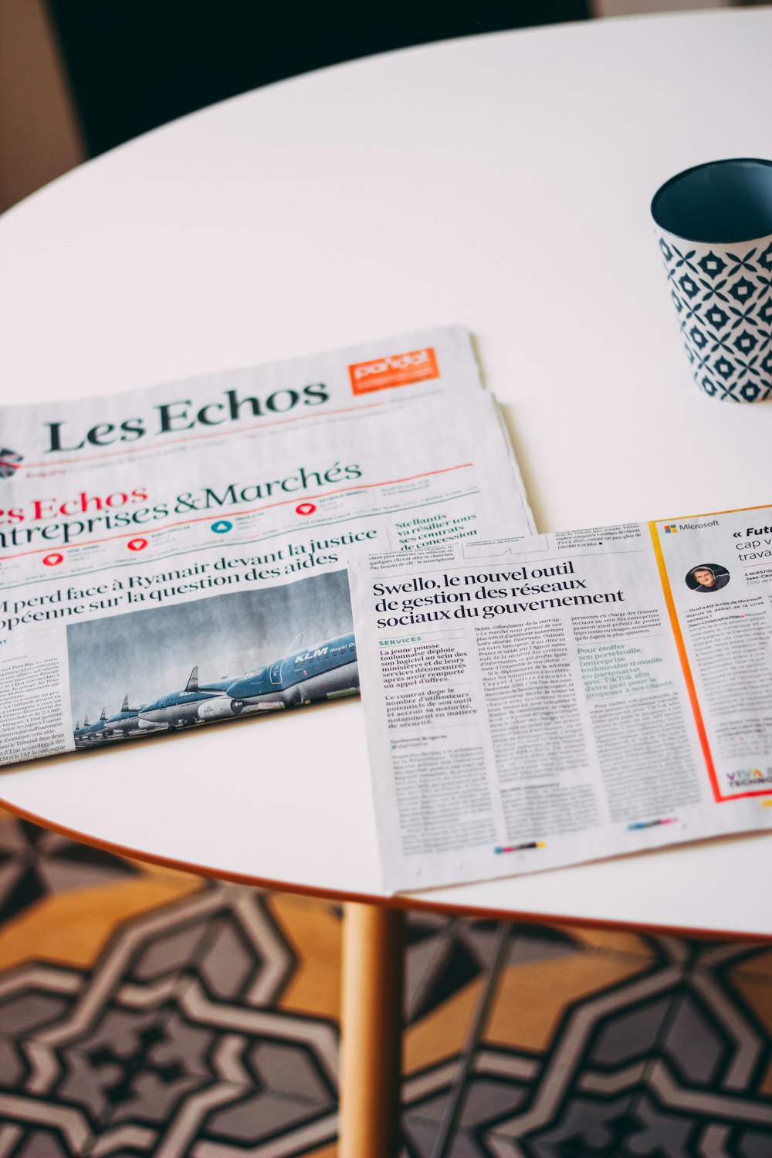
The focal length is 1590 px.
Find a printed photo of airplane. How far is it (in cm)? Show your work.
Pixel: (236, 694)
Endpoints: (74, 738), (354, 661)
Span in pixels = √((354 − 74)² + (738 − 661)²) = 290 px
Actual span ≈ 14.8 cm
Depth = focal length × actual span / span in pixels = 1590 × 14.8 / 290 = 81.1 cm
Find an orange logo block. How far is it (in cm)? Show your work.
Pixel: (394, 370)
Endpoints: (351, 380), (435, 361)
Span in pixels = √((435 − 351)² + (380 − 361)²) = 86 px
Actual span ≈ 5.2 cm
Depth = focal length × actual span / span in pixels = 1590 × 5.2 / 86 = 96.1 cm
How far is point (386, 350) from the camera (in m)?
0.977
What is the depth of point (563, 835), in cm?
73.8
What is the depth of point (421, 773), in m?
0.766
